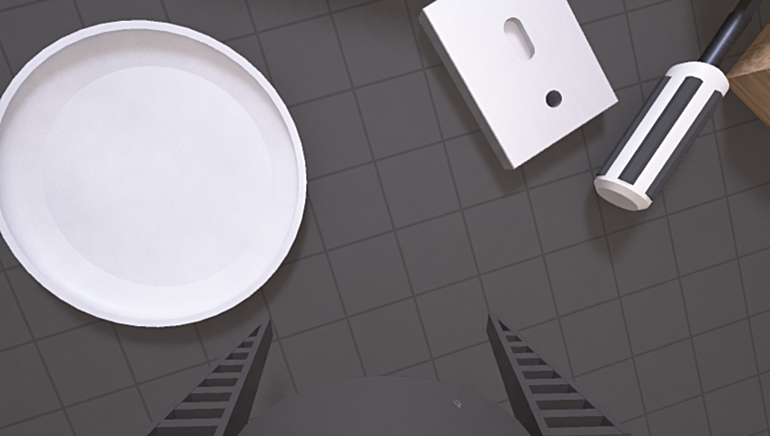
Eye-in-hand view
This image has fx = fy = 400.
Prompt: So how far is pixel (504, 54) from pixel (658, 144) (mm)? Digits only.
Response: 80

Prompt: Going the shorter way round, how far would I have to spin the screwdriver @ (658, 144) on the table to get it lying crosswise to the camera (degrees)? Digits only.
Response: 57

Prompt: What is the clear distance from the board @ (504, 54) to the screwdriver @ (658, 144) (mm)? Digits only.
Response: 11

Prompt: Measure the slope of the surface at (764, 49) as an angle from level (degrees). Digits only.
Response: 90

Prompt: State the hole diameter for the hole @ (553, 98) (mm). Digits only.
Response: 8

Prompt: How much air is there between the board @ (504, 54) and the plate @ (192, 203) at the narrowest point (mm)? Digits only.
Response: 74

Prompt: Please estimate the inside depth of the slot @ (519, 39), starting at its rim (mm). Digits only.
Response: 5

